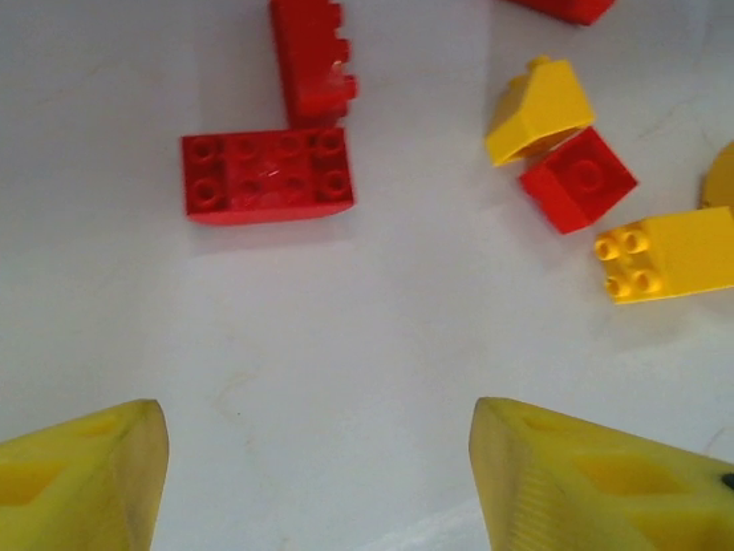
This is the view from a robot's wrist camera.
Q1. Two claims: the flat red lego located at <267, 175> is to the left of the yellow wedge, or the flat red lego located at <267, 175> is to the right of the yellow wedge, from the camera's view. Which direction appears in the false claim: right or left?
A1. right

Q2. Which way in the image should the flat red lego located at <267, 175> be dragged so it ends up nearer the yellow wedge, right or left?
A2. right

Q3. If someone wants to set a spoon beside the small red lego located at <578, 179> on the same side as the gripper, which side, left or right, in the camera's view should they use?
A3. left

